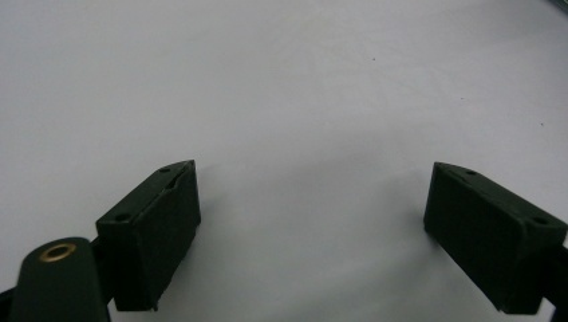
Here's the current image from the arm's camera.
how far away is the spot at <38, 171> from the camera in this shot
A: 5 inches B: 2 inches C: 8 inches
A
Guess how far the spot at <361, 234> is from the lens.
A: 2 inches B: 8 inches C: 4 inches
C
Estimate how far from the lens the spot at <50, 26> is.
A: 24 inches B: 10 inches C: 15 inches D: 6 inches
D
